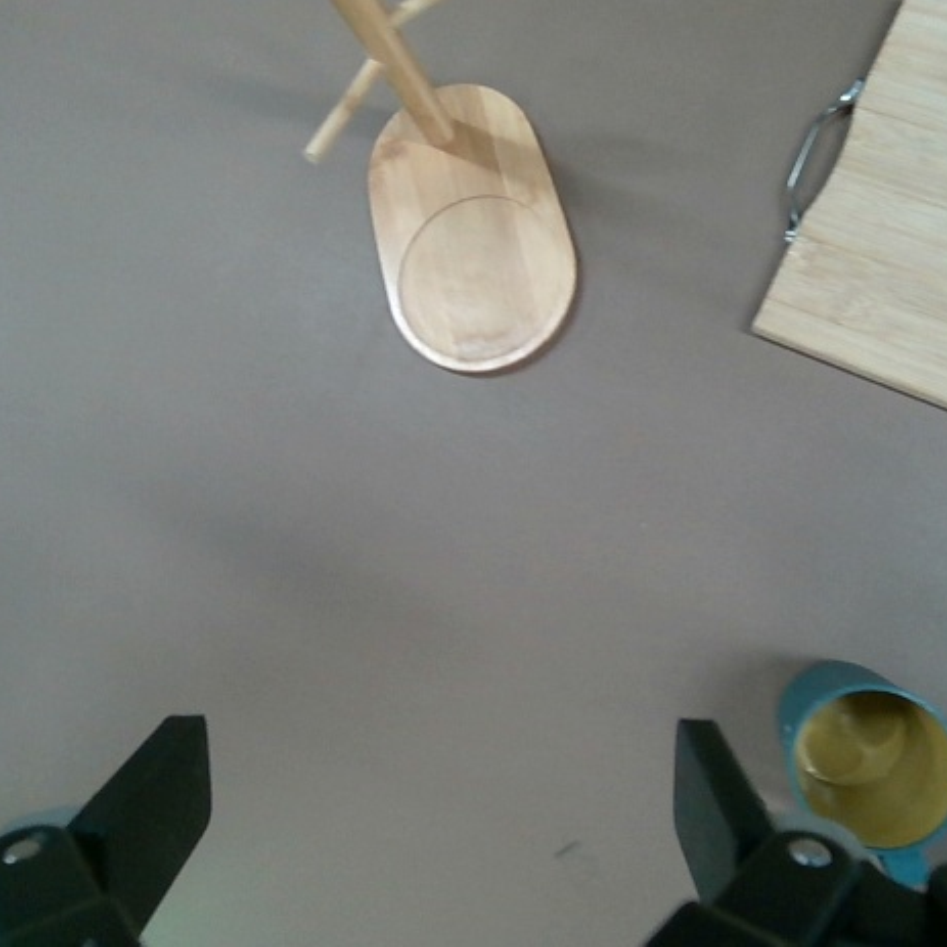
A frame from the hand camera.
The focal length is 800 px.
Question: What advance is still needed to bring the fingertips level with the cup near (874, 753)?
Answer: 28.8cm

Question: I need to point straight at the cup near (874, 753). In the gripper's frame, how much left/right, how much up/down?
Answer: Right 23.5cm, down 13.3cm

